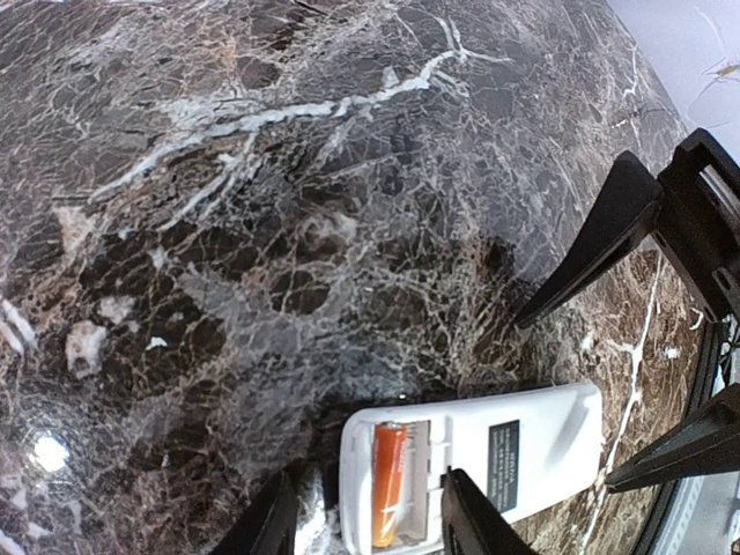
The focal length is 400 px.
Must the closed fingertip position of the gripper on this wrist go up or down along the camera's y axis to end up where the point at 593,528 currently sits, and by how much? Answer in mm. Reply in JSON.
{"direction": "down", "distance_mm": 96}

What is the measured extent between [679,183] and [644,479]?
0.368ft

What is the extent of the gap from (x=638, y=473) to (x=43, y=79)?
25.8cm

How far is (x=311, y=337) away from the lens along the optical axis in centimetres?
12.6

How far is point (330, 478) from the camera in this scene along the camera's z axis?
0.120m

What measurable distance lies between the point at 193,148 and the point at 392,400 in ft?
0.359

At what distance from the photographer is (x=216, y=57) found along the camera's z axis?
0.126 metres

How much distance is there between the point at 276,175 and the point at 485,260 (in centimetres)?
9.3

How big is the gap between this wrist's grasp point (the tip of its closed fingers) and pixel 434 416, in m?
0.038

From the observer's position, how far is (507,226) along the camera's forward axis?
174 millimetres

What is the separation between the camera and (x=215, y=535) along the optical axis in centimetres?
10.1

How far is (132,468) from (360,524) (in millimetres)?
72

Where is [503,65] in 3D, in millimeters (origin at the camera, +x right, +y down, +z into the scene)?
(84, -126, 200)

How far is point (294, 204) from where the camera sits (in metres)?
0.131

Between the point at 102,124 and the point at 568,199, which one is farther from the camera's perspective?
the point at 568,199

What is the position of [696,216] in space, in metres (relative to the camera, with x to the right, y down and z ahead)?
(0.133, -0.025, 0.117)

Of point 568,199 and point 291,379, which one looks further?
point 568,199

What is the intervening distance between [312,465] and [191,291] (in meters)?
0.067

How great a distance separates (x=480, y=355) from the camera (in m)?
0.155

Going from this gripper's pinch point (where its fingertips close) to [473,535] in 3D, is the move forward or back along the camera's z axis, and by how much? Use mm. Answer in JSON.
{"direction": "back", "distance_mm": 28}

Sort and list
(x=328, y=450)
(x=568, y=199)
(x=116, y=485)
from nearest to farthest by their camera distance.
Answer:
1. (x=116, y=485)
2. (x=328, y=450)
3. (x=568, y=199)

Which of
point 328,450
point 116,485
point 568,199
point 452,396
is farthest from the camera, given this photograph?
point 568,199

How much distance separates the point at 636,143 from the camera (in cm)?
27.4

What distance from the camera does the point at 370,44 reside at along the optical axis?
158mm

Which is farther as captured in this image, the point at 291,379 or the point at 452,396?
the point at 452,396

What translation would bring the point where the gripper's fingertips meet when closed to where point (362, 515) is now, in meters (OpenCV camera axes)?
(-0.002, 0.019, 0.016)

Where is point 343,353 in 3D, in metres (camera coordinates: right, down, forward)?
(-0.005, 0.025, 0.130)
